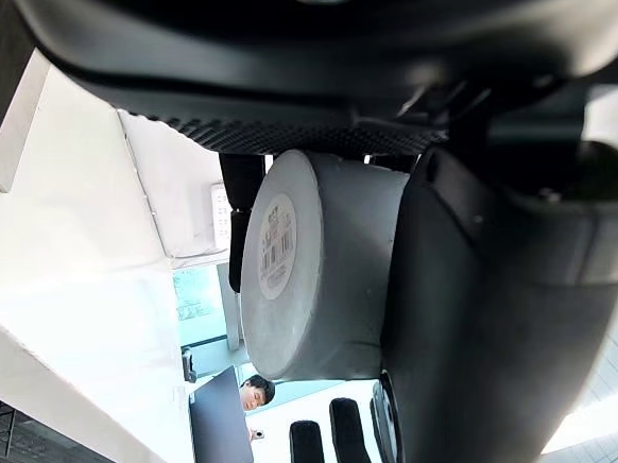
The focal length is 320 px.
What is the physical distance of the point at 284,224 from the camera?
8.2 centimetres

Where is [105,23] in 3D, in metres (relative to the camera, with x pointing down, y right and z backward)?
(-0.027, -0.027, -0.044)

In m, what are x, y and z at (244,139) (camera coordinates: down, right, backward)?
(-0.024, -0.017, -0.085)

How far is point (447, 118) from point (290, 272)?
1.80 inches

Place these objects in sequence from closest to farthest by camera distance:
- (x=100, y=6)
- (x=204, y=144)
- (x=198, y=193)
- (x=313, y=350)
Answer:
(x=100, y=6) → (x=313, y=350) → (x=204, y=144) → (x=198, y=193)

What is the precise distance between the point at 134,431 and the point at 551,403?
0.40m

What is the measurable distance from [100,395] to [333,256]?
0.957 feet

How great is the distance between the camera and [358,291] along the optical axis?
0.219ft

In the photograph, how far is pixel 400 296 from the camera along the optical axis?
61 millimetres

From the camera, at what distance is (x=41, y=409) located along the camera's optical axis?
0.21 m

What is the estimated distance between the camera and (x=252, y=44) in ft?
0.14

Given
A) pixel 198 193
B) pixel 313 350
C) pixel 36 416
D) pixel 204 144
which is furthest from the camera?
pixel 198 193

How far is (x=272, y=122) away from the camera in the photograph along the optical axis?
0.07 meters

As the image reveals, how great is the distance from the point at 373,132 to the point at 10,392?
0.809 feet

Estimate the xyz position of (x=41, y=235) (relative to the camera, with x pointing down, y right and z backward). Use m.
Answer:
(0.003, -0.183, -0.222)

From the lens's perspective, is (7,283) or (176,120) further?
(7,283)

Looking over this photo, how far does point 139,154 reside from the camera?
667 mm

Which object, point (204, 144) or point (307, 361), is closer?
point (307, 361)

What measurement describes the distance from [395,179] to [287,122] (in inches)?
1.34

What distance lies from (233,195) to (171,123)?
0.201 ft

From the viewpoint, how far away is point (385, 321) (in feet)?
0.22

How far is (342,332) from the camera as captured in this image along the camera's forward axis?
2.62 inches

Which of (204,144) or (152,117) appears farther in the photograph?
(204,144)
